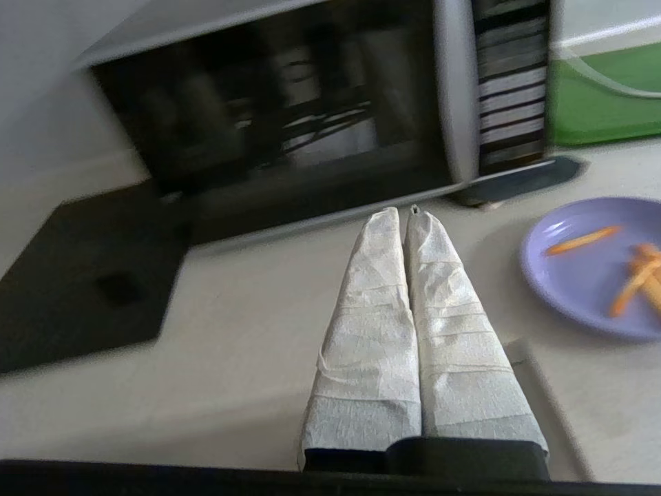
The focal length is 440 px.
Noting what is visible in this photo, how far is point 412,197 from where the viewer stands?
0.551 m

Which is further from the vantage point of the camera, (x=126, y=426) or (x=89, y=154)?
(x=89, y=154)

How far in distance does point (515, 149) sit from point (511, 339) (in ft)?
0.824

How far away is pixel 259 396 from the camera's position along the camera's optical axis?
44.8cm

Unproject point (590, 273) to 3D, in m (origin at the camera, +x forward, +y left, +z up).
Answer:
(0.444, -0.270, -0.026)

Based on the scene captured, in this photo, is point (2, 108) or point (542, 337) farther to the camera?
point (2, 108)

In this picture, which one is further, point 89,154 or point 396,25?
point 89,154

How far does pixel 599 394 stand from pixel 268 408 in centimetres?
29.6

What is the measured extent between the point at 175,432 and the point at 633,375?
0.422m

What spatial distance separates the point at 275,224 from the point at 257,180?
5.9 cm

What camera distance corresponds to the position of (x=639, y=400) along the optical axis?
342 mm

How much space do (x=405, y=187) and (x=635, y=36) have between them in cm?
53.3

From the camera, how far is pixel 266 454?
399 millimetres

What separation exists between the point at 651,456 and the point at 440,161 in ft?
1.205

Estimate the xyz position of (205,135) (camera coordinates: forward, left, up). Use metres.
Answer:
(0.502, 0.138, 0.125)

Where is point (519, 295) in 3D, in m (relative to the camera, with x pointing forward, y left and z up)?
(0.453, -0.198, -0.049)

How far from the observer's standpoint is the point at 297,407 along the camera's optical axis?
42.6 centimetres

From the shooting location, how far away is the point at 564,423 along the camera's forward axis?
347 millimetres

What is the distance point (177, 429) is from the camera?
44.6 cm

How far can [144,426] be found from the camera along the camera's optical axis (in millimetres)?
460

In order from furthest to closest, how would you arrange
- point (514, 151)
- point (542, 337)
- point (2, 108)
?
point (2, 108), point (514, 151), point (542, 337)

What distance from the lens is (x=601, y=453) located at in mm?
322

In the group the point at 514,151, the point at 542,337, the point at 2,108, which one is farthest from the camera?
the point at 2,108
